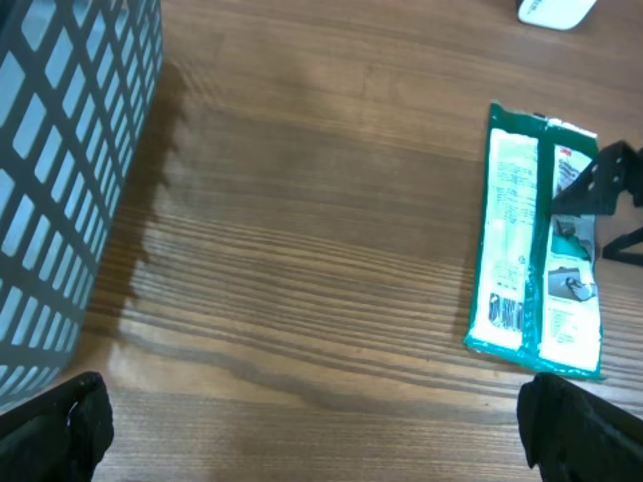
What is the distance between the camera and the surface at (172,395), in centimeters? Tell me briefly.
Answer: The range from the camera to the surface at (172,395) is 34.2 centimeters.
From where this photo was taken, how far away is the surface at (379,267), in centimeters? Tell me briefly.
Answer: In this image, the depth of the surface at (379,267) is roughly 41.0 centimeters.
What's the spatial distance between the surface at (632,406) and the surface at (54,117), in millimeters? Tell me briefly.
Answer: Taking depth into account, the surface at (632,406) and the surface at (54,117) are 517 millimeters apart.
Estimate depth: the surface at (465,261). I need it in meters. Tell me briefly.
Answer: The range from the camera to the surface at (465,261) is 0.428 meters.
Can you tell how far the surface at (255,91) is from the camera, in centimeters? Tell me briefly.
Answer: The z-distance from the camera to the surface at (255,91) is 45.6 centimeters.
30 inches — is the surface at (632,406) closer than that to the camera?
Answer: yes
